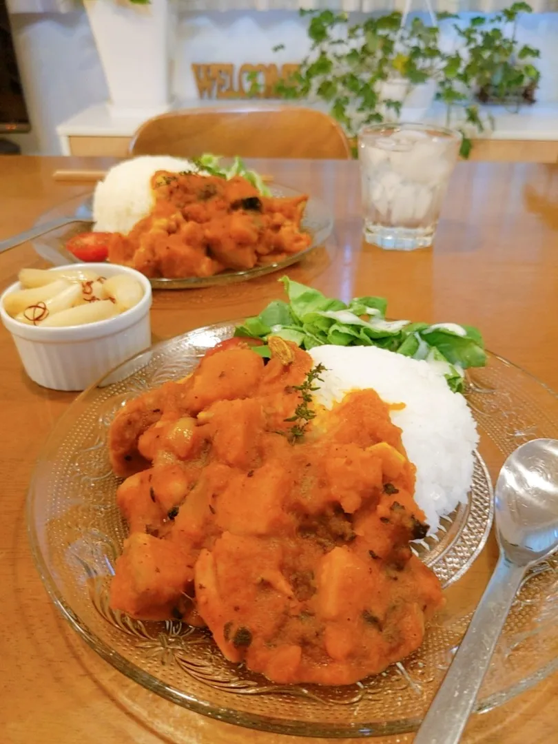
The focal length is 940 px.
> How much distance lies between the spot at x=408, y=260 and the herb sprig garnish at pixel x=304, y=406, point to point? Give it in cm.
26.5 centimeters
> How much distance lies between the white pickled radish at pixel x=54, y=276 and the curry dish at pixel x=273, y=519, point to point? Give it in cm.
23.7 centimeters
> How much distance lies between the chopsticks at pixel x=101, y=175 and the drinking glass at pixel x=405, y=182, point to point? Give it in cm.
30.0 centimeters
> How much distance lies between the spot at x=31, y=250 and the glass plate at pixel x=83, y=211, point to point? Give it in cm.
5.9 centimeters
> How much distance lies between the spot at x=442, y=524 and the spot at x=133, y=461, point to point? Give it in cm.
16.1 centimeters
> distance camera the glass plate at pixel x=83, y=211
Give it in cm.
75.0 centimeters
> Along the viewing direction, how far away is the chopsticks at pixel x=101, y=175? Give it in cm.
84.9 centimeters
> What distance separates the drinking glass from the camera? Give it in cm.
69.4 centimeters
